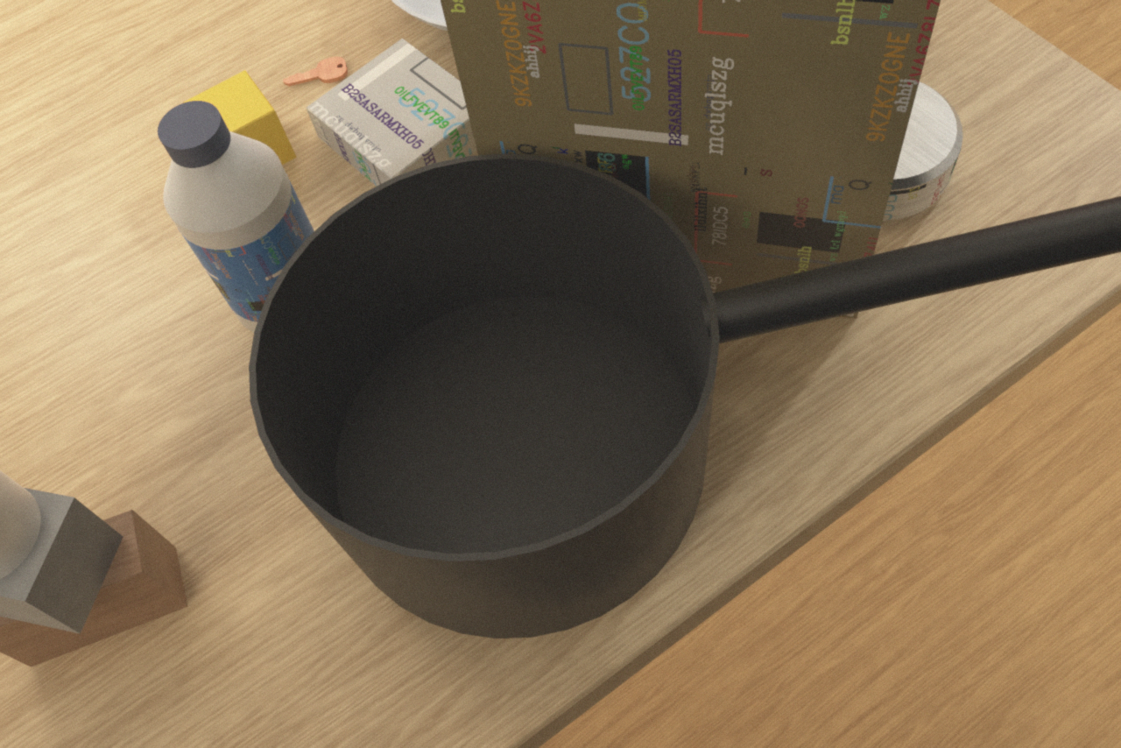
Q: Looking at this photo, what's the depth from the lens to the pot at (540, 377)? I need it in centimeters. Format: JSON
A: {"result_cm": 57}
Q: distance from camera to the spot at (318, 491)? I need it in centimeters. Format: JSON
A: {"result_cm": 50}
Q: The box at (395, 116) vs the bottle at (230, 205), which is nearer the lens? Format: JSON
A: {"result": "bottle"}
